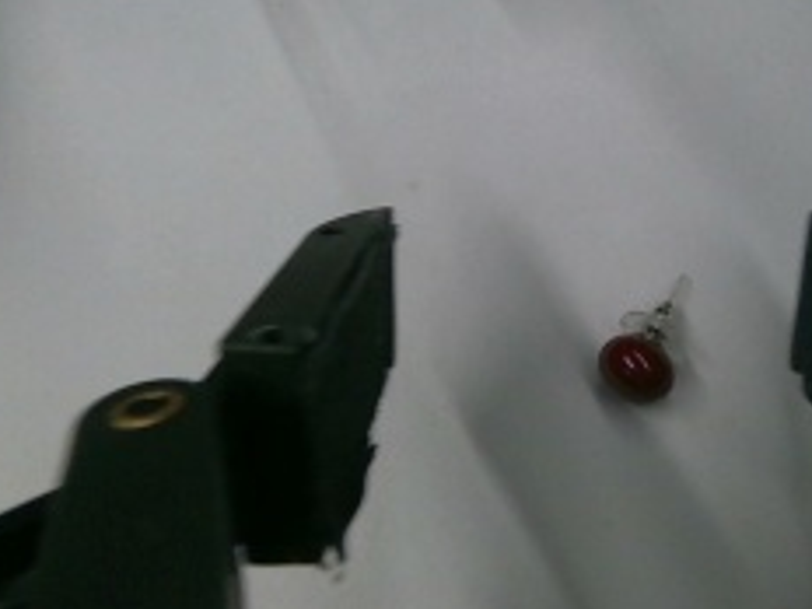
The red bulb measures 11 millimetres across.
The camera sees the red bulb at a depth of 113 millimetres.
